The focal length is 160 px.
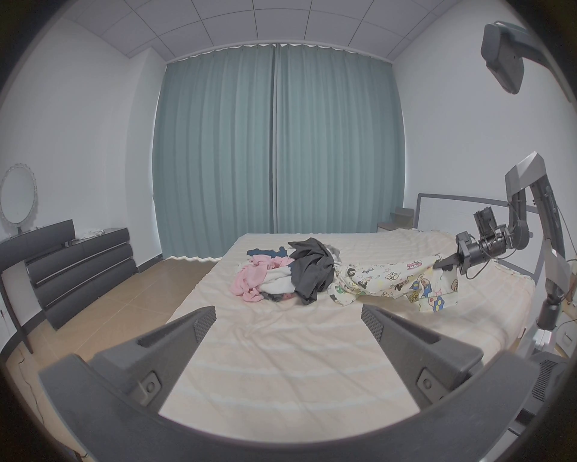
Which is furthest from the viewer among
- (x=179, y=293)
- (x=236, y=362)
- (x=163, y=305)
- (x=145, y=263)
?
(x=145, y=263)

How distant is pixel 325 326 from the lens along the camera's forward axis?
0.41 meters

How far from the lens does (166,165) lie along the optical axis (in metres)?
1.56

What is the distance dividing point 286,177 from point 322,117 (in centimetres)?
82.7

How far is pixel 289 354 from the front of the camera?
12.39 inches

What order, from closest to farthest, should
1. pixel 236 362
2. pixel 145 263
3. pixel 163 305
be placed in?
1. pixel 236 362
2. pixel 163 305
3. pixel 145 263

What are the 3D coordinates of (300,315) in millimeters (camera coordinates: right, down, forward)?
(45, 268, 455)

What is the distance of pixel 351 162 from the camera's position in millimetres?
1651

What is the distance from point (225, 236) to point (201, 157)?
98.2 cm

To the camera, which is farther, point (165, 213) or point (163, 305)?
point (165, 213)

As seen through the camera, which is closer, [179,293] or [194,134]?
[179,293]

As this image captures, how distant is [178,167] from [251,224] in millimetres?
1167

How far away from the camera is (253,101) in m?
1.44

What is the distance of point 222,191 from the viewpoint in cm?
167.5

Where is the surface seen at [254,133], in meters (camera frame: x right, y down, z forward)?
(-0.355, -1.075, 1.537)

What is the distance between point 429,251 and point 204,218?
2.22 meters

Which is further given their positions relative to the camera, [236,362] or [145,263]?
[145,263]

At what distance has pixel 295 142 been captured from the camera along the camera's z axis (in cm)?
157.9

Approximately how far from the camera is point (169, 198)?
1.66 metres

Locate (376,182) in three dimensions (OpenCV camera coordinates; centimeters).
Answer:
(111.9, -59.9, 173.3)

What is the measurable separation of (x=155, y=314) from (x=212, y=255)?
105.9 centimetres

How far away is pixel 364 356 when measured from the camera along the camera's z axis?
29.0cm

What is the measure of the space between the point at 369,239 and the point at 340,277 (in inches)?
33.99
